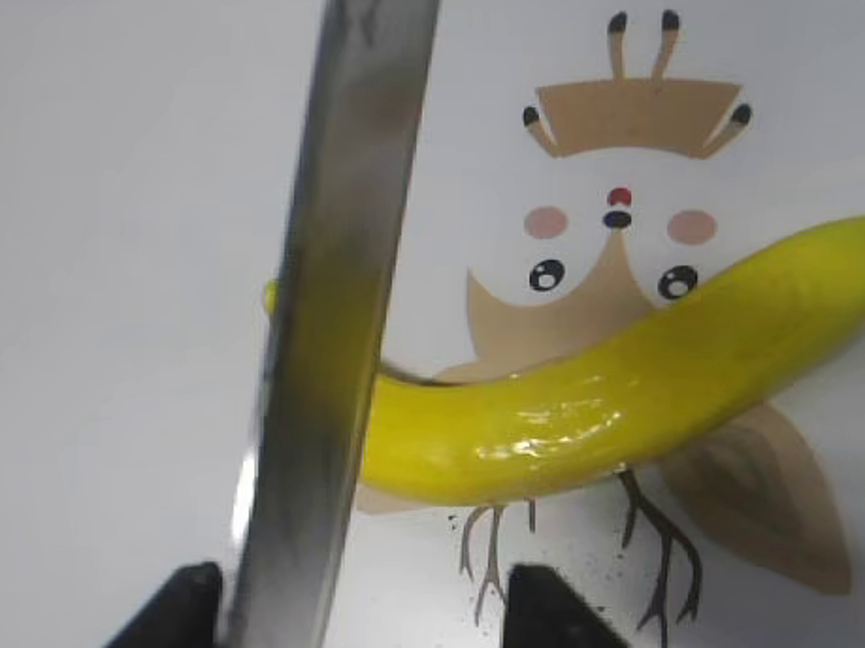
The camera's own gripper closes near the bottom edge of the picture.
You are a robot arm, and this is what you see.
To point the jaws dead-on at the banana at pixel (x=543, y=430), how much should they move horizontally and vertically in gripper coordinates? 2.0 in to the right; 1.0 in down
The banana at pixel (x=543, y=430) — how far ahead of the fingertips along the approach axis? roughly 5.0 in
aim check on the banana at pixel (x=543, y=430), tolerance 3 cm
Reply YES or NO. NO
